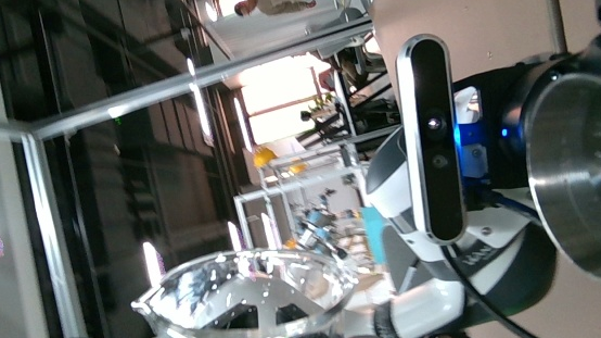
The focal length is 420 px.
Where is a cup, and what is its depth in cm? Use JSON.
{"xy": [255, 315], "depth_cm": 12.4}
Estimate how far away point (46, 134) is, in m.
1.33
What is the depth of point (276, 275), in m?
0.13
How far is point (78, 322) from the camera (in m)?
1.29
